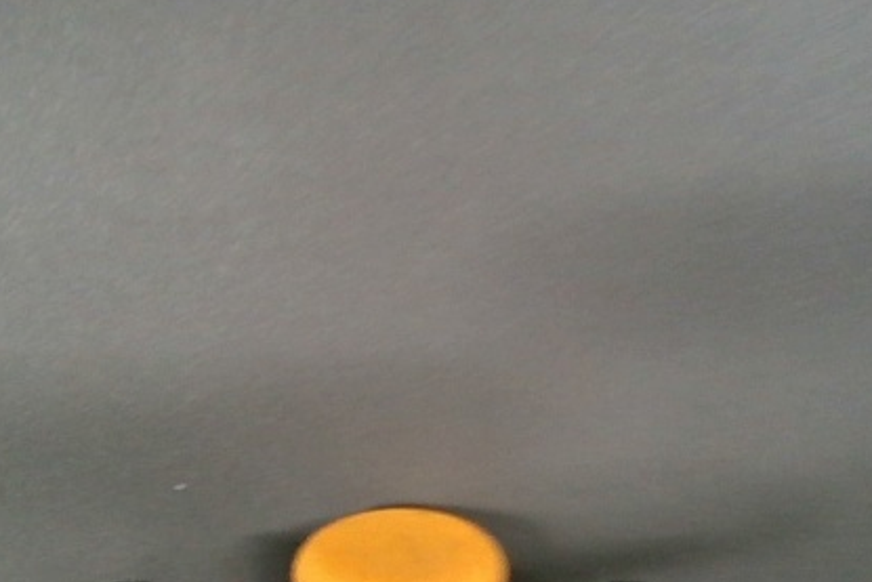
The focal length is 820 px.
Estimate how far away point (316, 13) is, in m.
0.155
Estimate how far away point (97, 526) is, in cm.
17.5
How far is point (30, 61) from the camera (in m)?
0.160
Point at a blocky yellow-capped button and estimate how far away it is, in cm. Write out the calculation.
Position in the image: (400, 576)
Edge pixels: (293, 576), (507, 576)
Apparent size = 507 - 293 = 214 px
Actual size ~ 4.0 cm
Depth = focal length * actual size / apparent size = 820 * 4.0 / 214 = 15.3 cm
